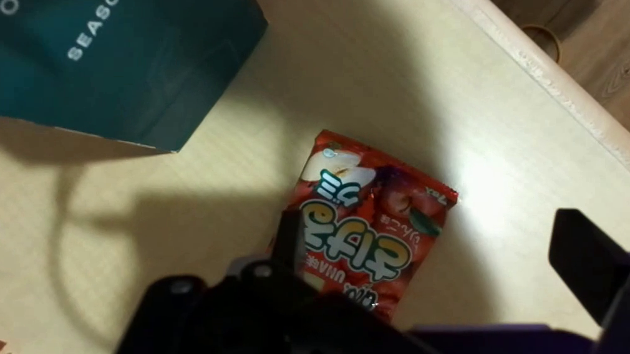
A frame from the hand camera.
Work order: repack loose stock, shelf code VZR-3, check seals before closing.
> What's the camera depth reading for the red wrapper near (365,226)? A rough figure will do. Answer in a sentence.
The z-distance from the camera to the red wrapper near (365,226) is 29 cm.
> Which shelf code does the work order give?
The work order gives shelf code VZR-3.
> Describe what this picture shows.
A robot gripper's dark fingers are close to a red packet with Japanese writing on a pale tabletop, with a dark teal box nearby.
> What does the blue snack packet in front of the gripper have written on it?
The snack packet is red, not blue, and it has mostly Japanese writing on it.
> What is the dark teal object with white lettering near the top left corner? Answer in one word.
Box
